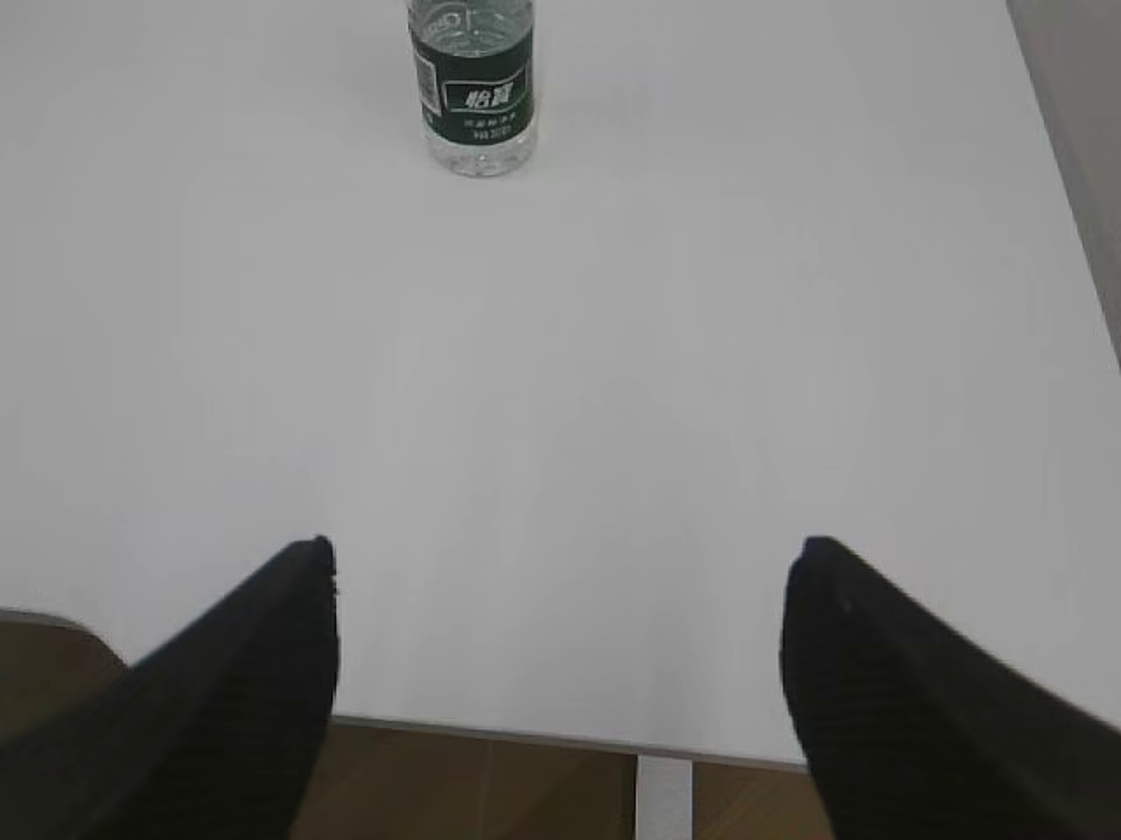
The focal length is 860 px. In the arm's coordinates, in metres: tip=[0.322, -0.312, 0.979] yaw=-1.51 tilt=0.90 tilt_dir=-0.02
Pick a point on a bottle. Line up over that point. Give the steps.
Bottle: pixel (473, 44)
Spot straight below the gripper: (486, 727)
Gap right in the picture ≈ -0.017 m
Gap up in the picture ≈ 0.283 m
Picture right, in the arm's axes = (cos(yaw), sin(yaw)) = (cos(-1.51), sin(-1.51)) = (0.061, -0.998)
Picture up, in the arm's axes = (-sin(yaw), cos(yaw)) = (0.998, 0.061)
Move = gap right × picture right + gap up × picture up = -0.017 × (0.061, -0.998) + 0.283 × (0.998, 0.061) = (0.281, 0.034) m
New position = tip + move = (0.322, -0.312) + (0.281, 0.034) = (0.603, -0.278) m
Length of the move = √(0.281² + 0.034²) = 0.283 m
Lined up already (within 0.02 m)? 0.283 ≥ 0.02, so no
